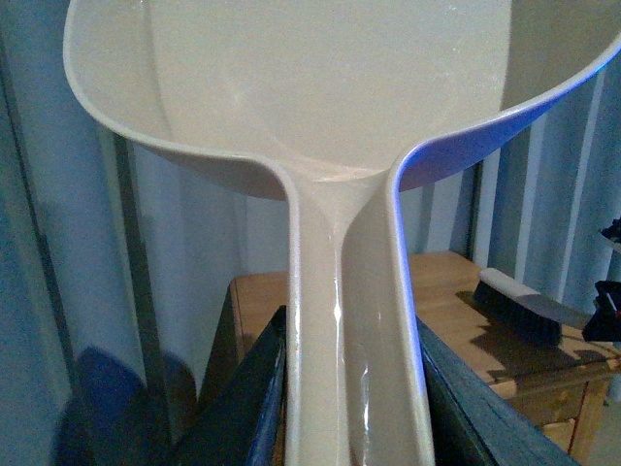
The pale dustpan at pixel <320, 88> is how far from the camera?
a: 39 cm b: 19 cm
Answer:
b: 19 cm
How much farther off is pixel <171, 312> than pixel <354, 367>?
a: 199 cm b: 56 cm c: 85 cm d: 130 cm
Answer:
b: 56 cm
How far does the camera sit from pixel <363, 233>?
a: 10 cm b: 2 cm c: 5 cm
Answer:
a: 10 cm
